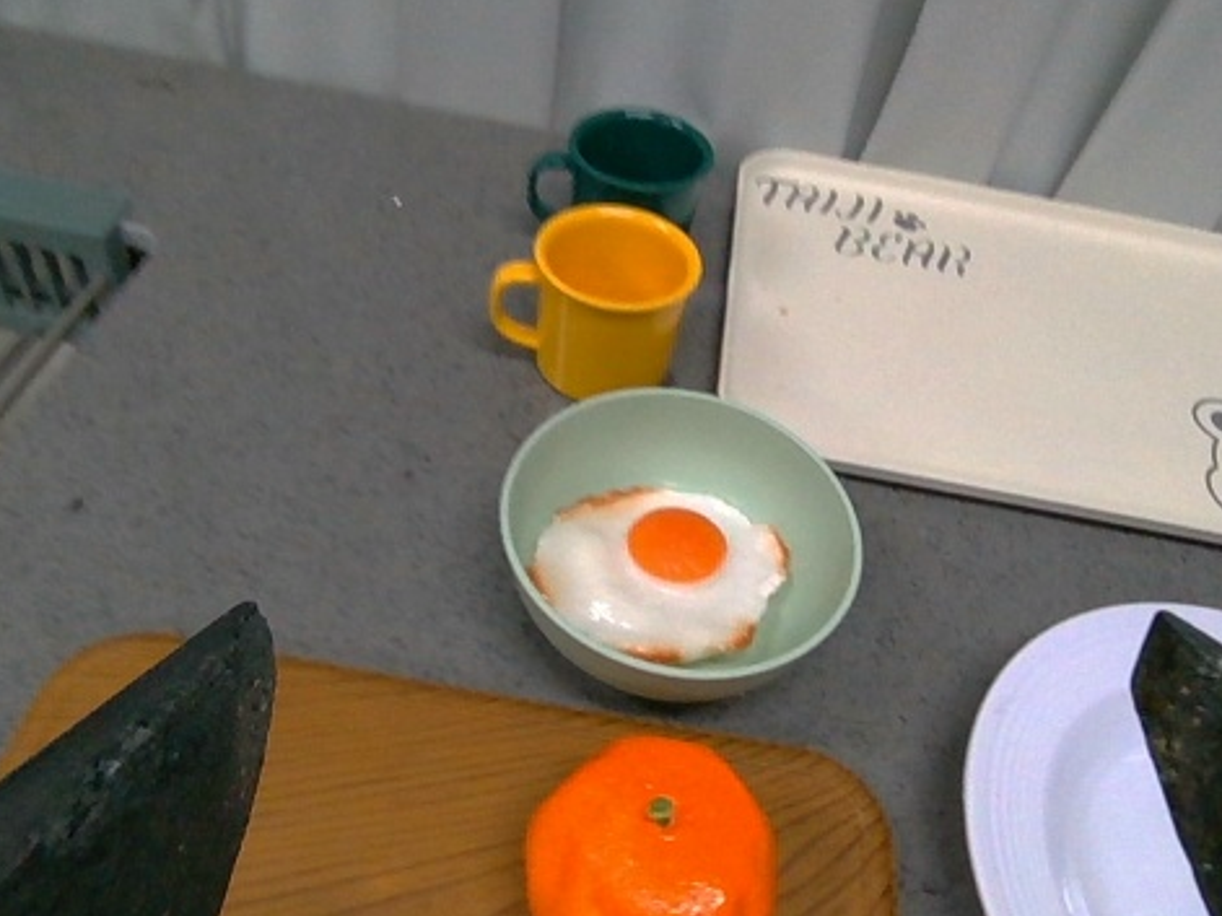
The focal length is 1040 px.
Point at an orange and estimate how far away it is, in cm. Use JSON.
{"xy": [652, 870], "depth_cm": 27.9}
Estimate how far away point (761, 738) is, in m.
0.379
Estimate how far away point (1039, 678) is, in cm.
38.4
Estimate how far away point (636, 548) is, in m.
0.408
